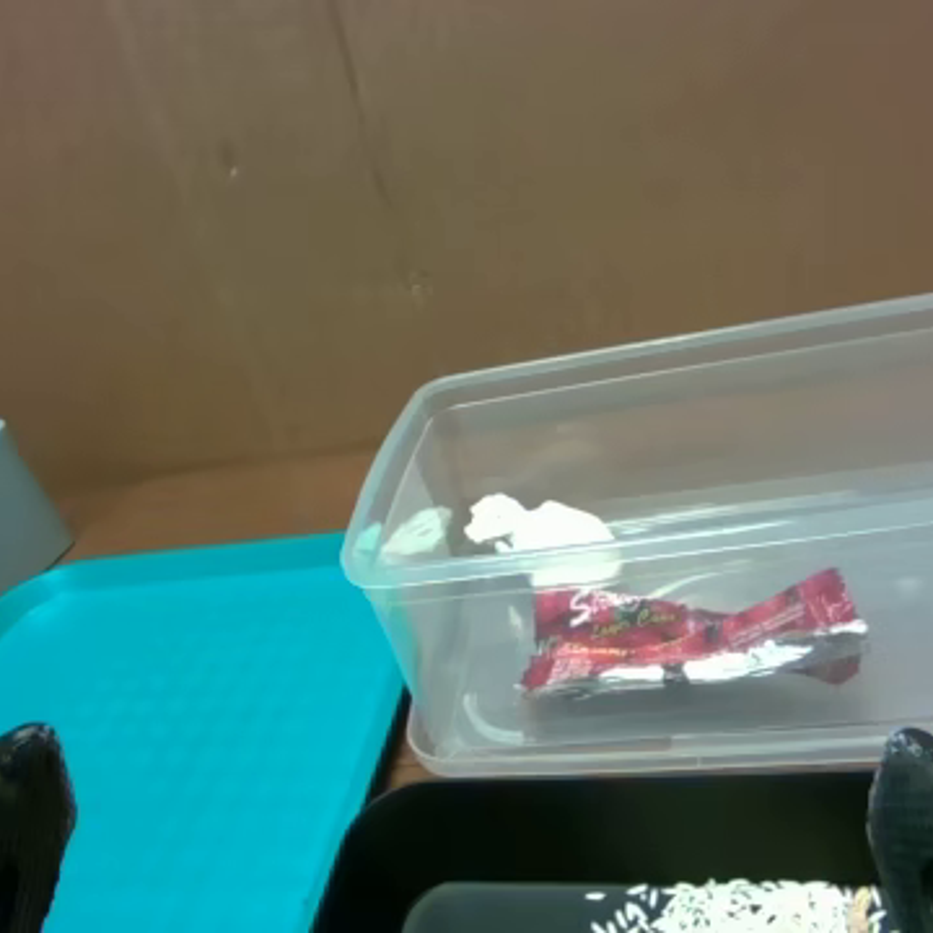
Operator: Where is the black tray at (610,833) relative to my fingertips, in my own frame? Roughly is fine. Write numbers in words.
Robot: right five centimetres, down fifteen centimetres, forward thirteen centimetres
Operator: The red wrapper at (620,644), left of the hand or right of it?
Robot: right
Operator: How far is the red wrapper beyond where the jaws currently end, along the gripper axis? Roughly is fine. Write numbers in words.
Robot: nineteen centimetres
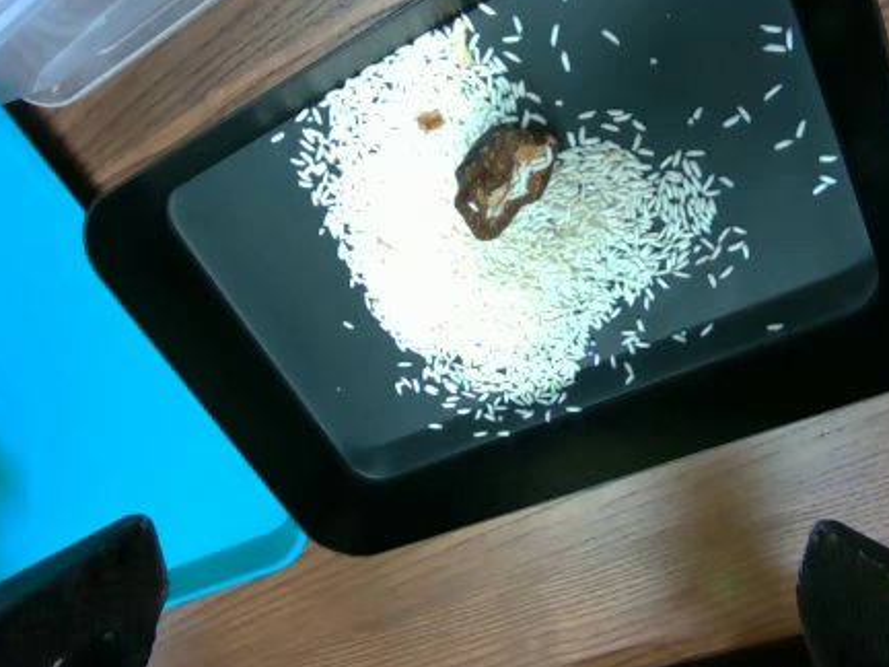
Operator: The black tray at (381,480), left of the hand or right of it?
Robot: left
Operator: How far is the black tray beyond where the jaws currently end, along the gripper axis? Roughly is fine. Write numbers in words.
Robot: nineteen centimetres
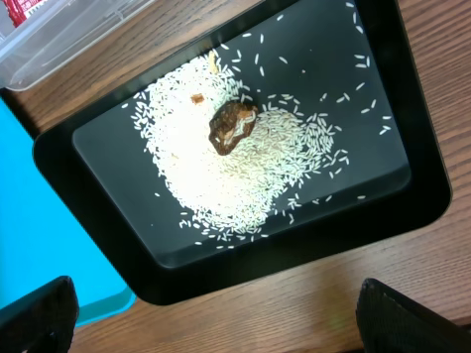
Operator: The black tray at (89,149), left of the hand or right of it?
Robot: left
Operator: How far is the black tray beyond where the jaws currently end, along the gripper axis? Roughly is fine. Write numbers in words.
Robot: twenty centimetres
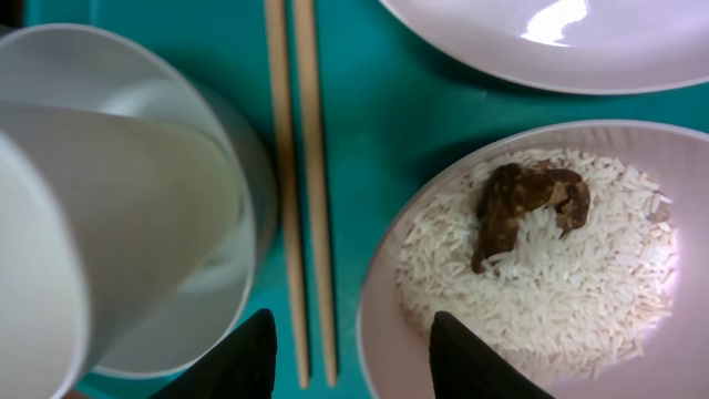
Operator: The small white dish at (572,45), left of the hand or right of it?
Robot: right
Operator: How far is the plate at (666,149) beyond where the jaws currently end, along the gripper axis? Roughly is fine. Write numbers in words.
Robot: two centimetres
